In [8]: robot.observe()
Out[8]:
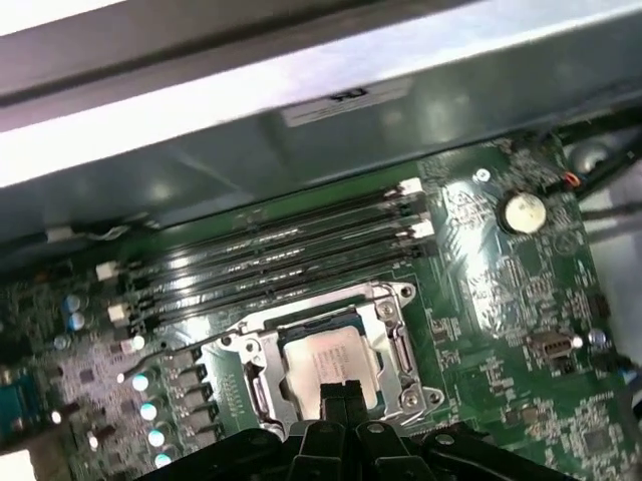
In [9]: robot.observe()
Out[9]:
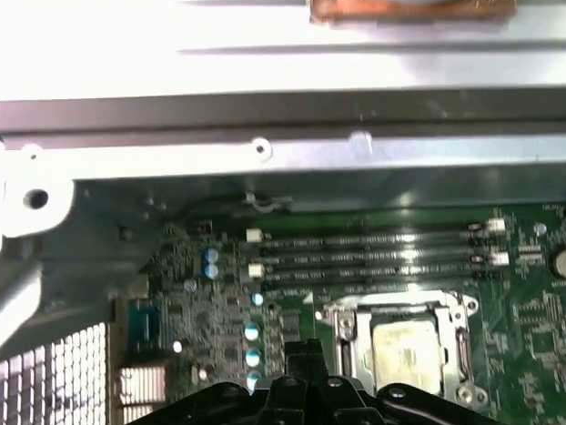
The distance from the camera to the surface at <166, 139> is 0.08 m.
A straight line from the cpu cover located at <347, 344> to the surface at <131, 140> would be 0.18 m long.
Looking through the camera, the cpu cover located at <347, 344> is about 0.22 m away.
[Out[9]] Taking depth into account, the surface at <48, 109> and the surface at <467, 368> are 0.24 m apart.
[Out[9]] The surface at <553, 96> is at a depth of 0.08 m.
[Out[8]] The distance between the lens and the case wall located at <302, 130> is 0.11 m.
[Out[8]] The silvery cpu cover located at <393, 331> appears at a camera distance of 0.20 m.
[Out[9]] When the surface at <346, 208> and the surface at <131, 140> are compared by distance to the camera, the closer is the surface at <131, 140>.
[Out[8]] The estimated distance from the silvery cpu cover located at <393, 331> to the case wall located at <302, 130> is 0.12 m.
